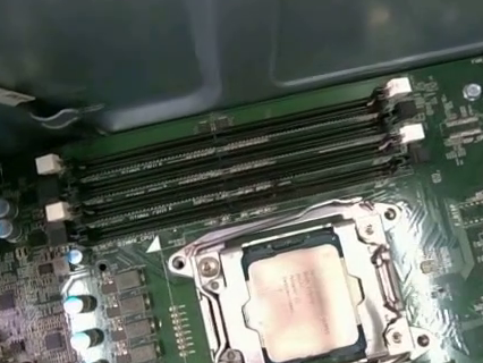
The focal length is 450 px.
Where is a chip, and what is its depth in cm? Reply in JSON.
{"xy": [299, 297], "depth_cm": 18.5}
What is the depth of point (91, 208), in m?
0.188
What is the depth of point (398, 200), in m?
0.198
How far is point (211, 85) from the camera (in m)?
0.183
